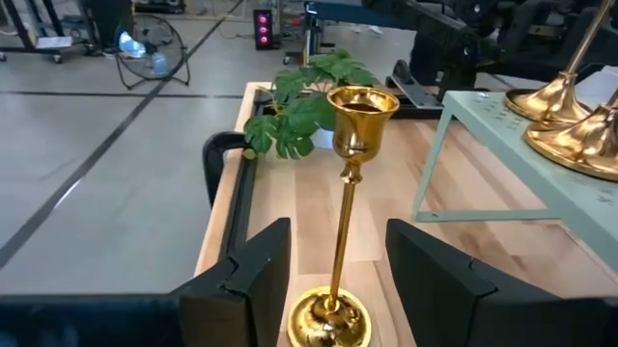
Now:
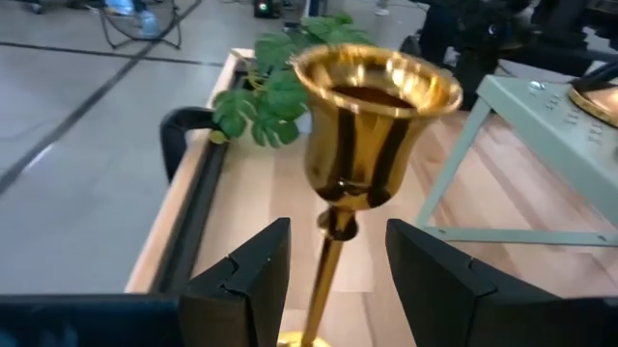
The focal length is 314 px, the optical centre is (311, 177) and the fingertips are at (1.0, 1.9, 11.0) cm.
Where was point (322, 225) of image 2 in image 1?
[342, 175]
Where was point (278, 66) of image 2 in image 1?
[293, 94]
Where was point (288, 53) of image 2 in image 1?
[301, 84]
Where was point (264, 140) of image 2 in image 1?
[286, 153]
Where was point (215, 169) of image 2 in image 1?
[251, 178]
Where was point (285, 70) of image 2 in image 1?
[299, 98]
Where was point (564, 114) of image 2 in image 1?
[497, 113]
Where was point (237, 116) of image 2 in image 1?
[264, 136]
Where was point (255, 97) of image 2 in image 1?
[277, 120]
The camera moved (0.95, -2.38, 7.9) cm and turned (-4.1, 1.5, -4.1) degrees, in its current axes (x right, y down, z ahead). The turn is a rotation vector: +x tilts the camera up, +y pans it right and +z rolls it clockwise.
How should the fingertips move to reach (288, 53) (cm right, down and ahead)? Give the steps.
Same point in image 1: (301, 84)
Lens distortion: small, but the point shifts too little to triangulate reliably
Depth ≈ 32.9 cm
Right of the camera = (x − centre x) × depth ÷ focal length = (288 − 311) × 32.9 ÷ 314 = -2.4 cm
Down from the camera = (y − centre y) × depth ÷ focal length = (53 − 177) × 32.9 ÷ 314 = -13.0 cm
Offset = (right, down, depth) − fingertips = (-2.4, -13.0, 32.9) − (1.0, 1.9, 11.0) = (-3.4, -14.9, 21.9) cm
Would the fingertips close on that exact spot? no
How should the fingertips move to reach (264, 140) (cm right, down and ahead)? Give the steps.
Same point in image 1: (286, 153)
Lens distortion: small
With the camera's turn undone = (286, 153) rotated by (4.1, -1.5, 4.1) degrees = (280, 128)
Parallax in x = 280 − 264 = 16 px
Pixels from centre = 280 − 311 = -31 px
Depth = (focal length × move right − pixels from centre × move ahead) ÷ parallax = (314 × 0.95 − (-31) × 7.9) ÷ 16 = (298.3 − (-244.9)) ÷ 16 = 543.2 ÷ 16 = 34.0 cm
Right of the camera = (x − centre x) × depth ÷ focal length = (264 − 311) × 34.0 ÷ 314 = -5.1 cm
Down from the camera = (y − centre y) × depth ÷ focal length = (140 − 177) × 34.0 ÷ 314 = -4.0 cm
Offset = (right, down, depth) − fingertips = (-5.1, -4.0, 34.0) − (1.0, 1.9, 11.0) = (-6.1, -5.9, 23.0) cm
Would the fingertips close on that exact spot? no
